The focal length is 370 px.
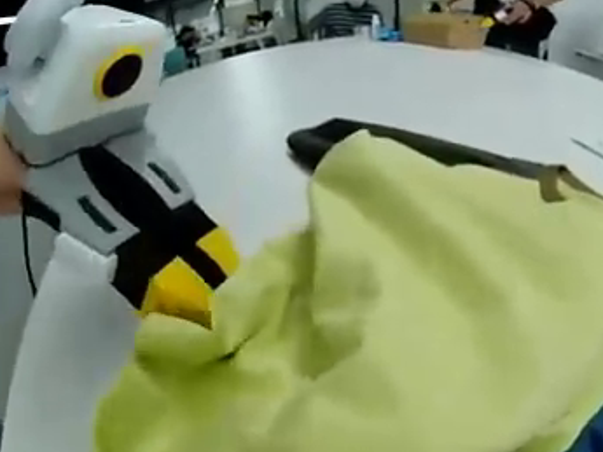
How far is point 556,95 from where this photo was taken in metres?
0.502

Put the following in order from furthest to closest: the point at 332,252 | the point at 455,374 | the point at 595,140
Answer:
the point at 595,140, the point at 332,252, the point at 455,374

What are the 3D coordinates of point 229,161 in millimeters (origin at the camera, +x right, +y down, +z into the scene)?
(-76, -69, 379)

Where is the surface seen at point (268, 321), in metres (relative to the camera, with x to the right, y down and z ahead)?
(-0.014, 0.037, 0.143)

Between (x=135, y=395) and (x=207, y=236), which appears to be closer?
(x=135, y=395)

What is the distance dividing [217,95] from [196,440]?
2.465 feet

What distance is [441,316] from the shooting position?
105 mm

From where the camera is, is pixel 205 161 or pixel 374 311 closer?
pixel 374 311

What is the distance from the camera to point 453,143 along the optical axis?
309mm

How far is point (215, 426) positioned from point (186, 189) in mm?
124

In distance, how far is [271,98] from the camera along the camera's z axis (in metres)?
0.598

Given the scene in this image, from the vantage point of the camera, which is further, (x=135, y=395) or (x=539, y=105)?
(x=539, y=105)

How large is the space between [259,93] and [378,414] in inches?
25.93

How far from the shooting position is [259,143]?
40.6 cm

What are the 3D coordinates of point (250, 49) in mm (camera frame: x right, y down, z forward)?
(-872, -2648, 5080)

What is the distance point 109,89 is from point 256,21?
6.045 meters

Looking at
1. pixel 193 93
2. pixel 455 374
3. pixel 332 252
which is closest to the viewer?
pixel 455 374

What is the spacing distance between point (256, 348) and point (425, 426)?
0.240ft

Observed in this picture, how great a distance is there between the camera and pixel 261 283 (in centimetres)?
15.5

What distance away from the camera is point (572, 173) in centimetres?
24.9

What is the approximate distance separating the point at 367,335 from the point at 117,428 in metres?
0.101

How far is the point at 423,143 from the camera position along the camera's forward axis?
1.033 ft

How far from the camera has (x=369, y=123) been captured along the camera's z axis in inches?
14.90
